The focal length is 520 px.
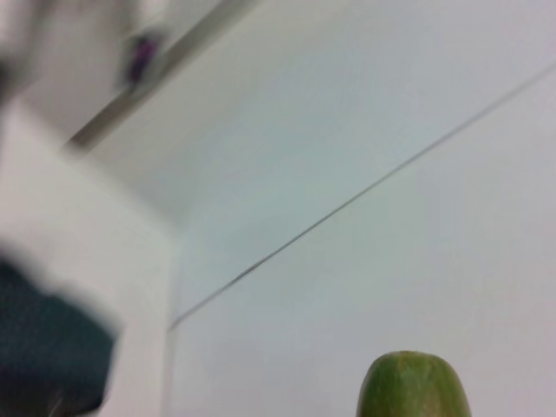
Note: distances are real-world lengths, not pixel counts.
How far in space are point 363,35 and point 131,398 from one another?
55.9 centimetres

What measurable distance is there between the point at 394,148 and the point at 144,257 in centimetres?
34.3

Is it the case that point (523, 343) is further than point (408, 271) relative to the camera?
No

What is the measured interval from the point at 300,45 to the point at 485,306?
1.890 feet

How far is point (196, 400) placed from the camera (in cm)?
58.9

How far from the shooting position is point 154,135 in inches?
42.09

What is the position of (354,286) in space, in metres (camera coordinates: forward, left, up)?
(0.524, -0.070, -0.075)

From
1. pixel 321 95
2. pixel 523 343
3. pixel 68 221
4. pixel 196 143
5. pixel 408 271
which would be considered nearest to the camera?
pixel 523 343

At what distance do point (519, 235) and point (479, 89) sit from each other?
18.5 cm

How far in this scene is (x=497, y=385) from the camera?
0.389 meters

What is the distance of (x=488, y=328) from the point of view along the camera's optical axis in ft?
1.361

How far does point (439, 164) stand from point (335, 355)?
21.6cm

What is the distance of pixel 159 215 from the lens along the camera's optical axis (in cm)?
79.8

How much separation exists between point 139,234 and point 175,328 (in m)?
0.133

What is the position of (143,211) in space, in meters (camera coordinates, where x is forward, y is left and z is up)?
(0.737, 0.195, -0.001)

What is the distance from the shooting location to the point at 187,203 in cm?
82.7

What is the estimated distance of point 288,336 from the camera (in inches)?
21.50

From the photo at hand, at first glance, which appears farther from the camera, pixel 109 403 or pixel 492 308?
pixel 109 403

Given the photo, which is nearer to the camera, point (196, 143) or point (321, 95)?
point (321, 95)

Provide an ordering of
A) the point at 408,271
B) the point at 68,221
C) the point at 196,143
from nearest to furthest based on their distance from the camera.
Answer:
the point at 408,271 → the point at 68,221 → the point at 196,143

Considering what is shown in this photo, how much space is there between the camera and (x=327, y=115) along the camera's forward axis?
27.81 inches

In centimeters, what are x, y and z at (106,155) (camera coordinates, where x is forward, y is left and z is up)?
(117.3, 39.3, 12.1)

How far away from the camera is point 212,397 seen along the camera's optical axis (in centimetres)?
57.4
